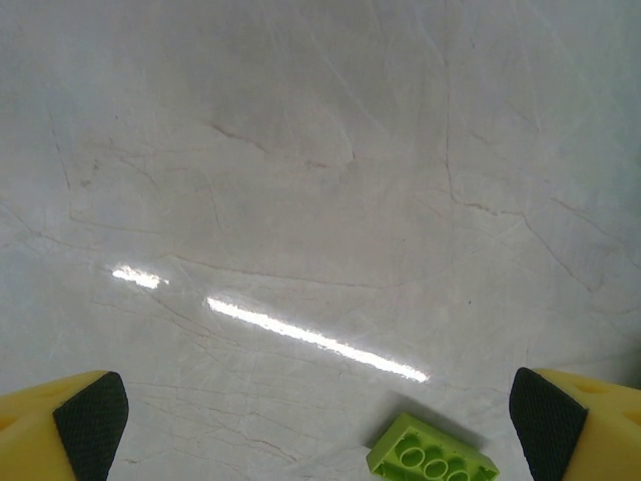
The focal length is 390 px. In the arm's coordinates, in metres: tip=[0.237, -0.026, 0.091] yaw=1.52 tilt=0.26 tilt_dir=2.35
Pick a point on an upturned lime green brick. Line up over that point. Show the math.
Upturned lime green brick: at (432, 457)
Where the gripper would land: (283, 277)
Error right in the image: about 0.069 m
Error up in the image: about -0.095 m
Image right, in the arm's axes = (cos(yaw), sin(yaw)) = (cos(1.52), sin(1.52)) = (0.051, 0.999)
Image up, in the arm's axes = (-sin(yaw), cos(yaw)) = (-0.999, 0.051)
Move = error right * image right + error up * image up = 0.069 * (0.051, 0.999) + (-0.095) * (-0.999, 0.051) = (0.098, 0.064) m
New position = tip + move = (0.237, -0.026) + (0.098, 0.064) = (0.335, 0.038) m
Distance to move = sqrt(0.098^2 + 0.064^2) = 0.117 m
Already lined up (within 0.02 m)? 0.117 >= 0.02, so no
